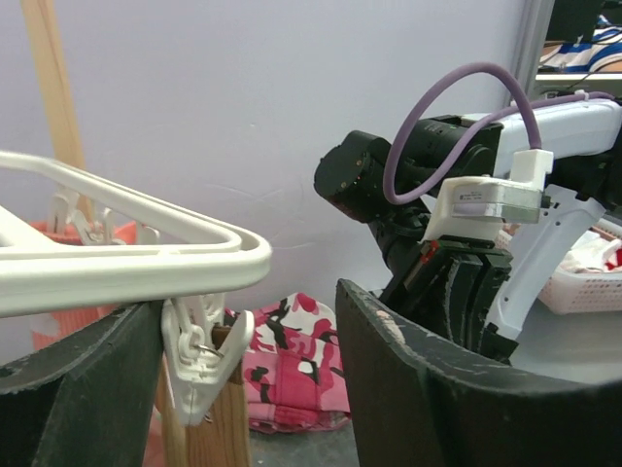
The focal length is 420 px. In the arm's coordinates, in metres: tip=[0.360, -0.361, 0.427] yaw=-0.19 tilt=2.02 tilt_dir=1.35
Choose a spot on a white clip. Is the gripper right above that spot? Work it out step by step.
White clip: at (202, 360)
Going straight down, the gripper lands at: (249, 287)
Error right in the picture ≈ -0.019 m
Error up in the picture ≈ -0.009 m
Picture right, in the arm's axes = (cos(yaw), sin(yaw)) = (cos(-0.19), sin(-0.19)) = (0.982, -0.189)
Picture up, in the arm's axes = (-sin(yaw), cos(yaw)) = (0.189, 0.982)
Move = error right · picture right + error up · picture up = -0.019 · (0.982, -0.189) + (-0.009) · (0.189, 0.982) = (-0.020, -0.005) m
New position = tip + move = (0.360, -0.361) + (-0.020, -0.005) = (0.340, -0.366) m
Distance to move = √((-0.020)² + (-0.005)²) = 0.021 m
Lined up (within 0.02 m)? 0.021 ≥ 0.02, so no
